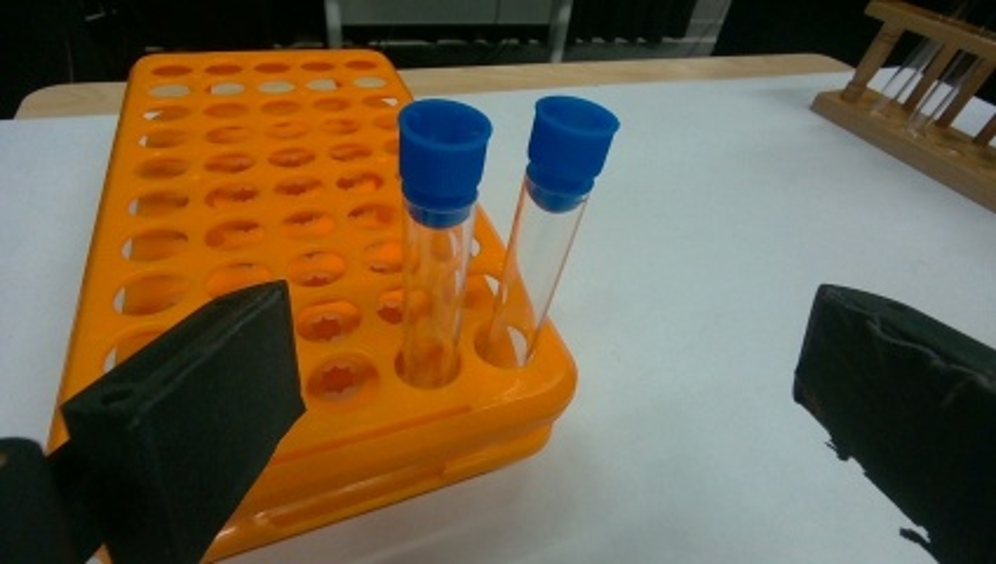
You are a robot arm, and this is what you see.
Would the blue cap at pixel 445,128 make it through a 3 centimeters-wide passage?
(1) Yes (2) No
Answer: (1) Yes
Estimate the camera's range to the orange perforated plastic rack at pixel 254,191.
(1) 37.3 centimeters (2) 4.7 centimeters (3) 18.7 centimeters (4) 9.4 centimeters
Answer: (3) 18.7 centimeters
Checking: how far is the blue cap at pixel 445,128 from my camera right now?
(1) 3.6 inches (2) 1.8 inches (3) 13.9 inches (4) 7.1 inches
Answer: (1) 3.6 inches
